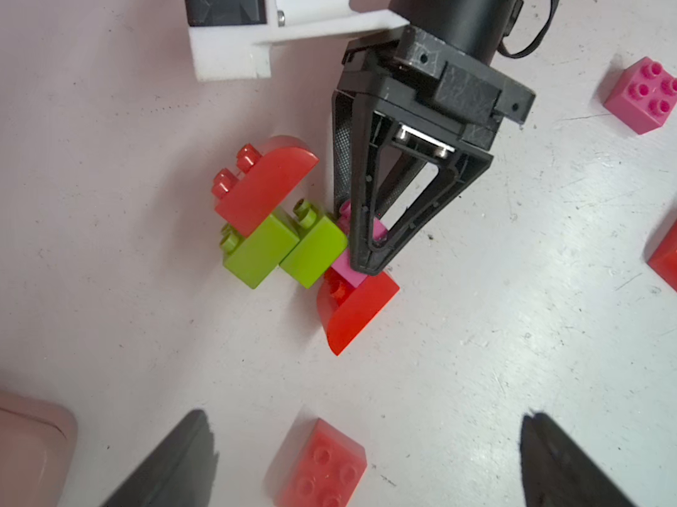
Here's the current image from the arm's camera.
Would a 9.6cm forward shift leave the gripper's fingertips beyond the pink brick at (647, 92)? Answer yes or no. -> No
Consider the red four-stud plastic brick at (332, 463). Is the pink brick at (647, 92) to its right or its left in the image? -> Right
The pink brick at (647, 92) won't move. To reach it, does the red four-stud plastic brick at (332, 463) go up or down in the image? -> Up
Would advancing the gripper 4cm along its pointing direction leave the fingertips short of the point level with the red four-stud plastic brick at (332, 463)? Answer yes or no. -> Yes
